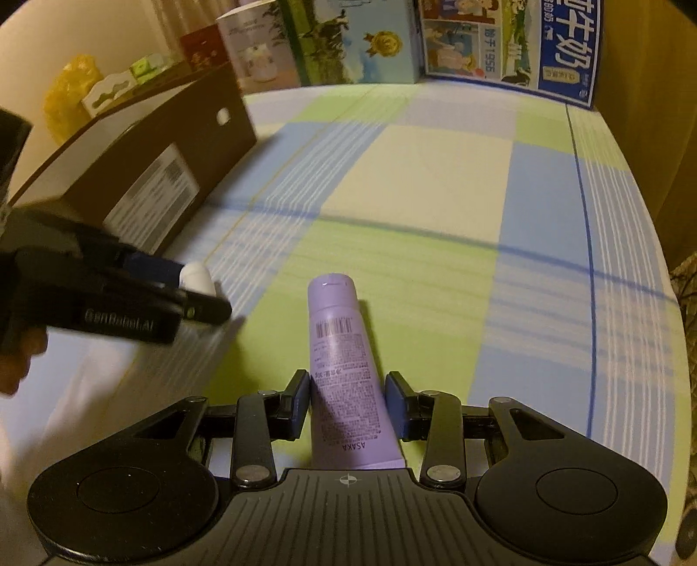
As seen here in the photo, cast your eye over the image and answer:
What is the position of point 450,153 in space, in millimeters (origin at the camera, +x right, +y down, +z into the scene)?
(102, -148, 291)

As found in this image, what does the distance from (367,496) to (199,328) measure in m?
0.200

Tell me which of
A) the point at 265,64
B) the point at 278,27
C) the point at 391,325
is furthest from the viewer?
the point at 265,64

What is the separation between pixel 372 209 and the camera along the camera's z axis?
259mm

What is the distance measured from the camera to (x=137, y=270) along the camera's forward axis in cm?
19.1

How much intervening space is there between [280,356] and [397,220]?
0.445ft

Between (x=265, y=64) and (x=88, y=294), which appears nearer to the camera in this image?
(x=88, y=294)

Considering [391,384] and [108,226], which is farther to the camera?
[108,226]

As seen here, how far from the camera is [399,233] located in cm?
23.9

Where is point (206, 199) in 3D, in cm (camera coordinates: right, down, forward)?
(-15.4, -11.1, 31.9)

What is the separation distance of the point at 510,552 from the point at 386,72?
21.83 inches

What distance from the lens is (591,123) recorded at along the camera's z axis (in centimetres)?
30.7

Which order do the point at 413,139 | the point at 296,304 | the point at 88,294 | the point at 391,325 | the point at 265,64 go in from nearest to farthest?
the point at 88,294 < the point at 391,325 < the point at 296,304 < the point at 413,139 < the point at 265,64

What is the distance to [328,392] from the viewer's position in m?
0.129

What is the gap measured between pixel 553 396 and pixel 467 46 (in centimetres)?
49.0

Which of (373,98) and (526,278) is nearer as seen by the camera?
(526,278)

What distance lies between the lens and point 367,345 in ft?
0.478

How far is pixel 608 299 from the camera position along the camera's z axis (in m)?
0.173

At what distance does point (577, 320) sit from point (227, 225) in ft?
0.967

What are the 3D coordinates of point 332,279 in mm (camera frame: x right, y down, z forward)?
(-8, -11, 164)

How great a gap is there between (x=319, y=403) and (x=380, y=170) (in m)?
0.235

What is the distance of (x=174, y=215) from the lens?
27.9 centimetres

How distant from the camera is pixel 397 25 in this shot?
1.126 feet
